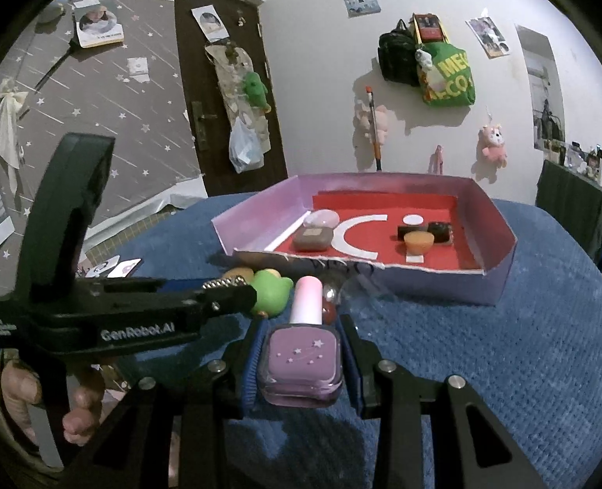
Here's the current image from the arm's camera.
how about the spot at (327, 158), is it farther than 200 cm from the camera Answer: nope
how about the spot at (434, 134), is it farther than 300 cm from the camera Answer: nope
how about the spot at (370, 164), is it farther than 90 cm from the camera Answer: yep
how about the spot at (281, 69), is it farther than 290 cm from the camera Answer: nope
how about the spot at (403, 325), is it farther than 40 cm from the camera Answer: nope
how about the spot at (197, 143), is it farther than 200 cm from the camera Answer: nope
